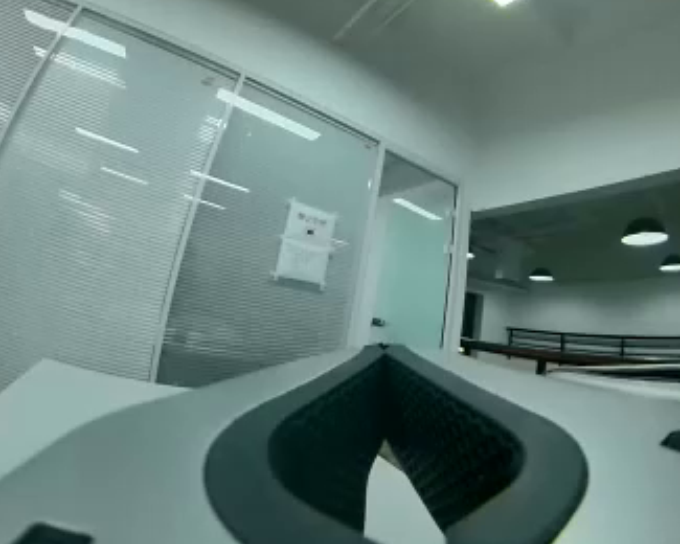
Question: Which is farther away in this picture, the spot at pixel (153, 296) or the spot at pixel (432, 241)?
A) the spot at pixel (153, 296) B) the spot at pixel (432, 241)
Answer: B

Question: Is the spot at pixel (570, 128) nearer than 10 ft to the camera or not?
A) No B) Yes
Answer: B

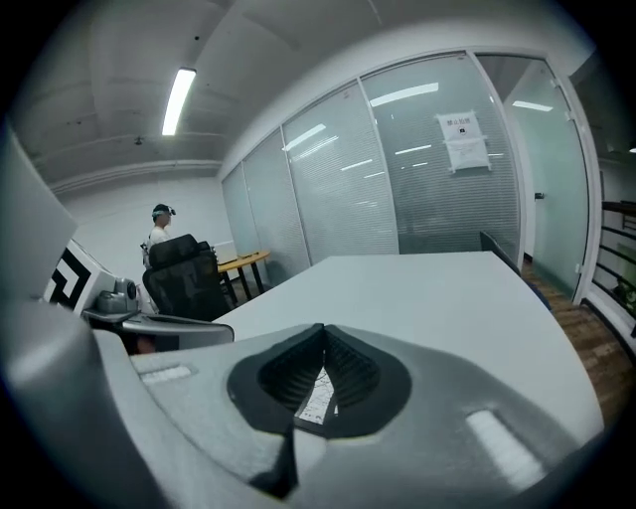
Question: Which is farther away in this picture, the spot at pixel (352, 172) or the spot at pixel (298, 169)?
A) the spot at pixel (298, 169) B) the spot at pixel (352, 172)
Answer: A

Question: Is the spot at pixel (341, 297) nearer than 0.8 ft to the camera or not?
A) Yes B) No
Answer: B

